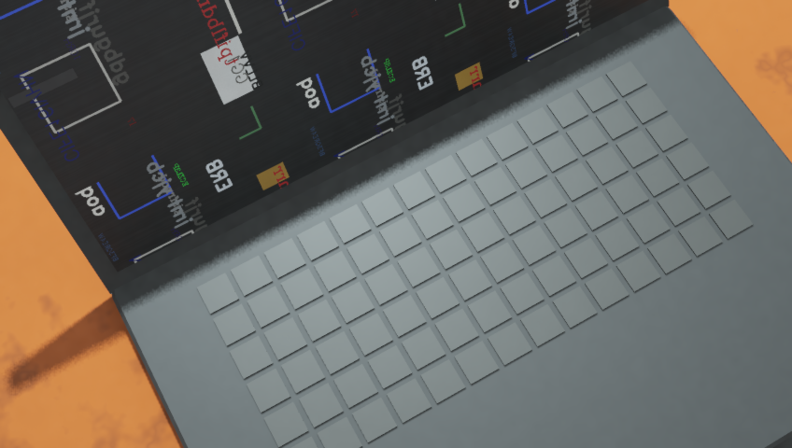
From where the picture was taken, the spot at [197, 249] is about 20.6 in away.
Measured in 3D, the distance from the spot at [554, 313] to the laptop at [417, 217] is 3.3 in.
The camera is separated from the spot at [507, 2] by 20.5 in.
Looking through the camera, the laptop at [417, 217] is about 20.7 in away.
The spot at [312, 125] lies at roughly 20.1 in from the camera.
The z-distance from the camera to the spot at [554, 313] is 19.9 in.
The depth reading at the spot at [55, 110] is 17.6 in.
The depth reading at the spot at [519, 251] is 20.4 in.
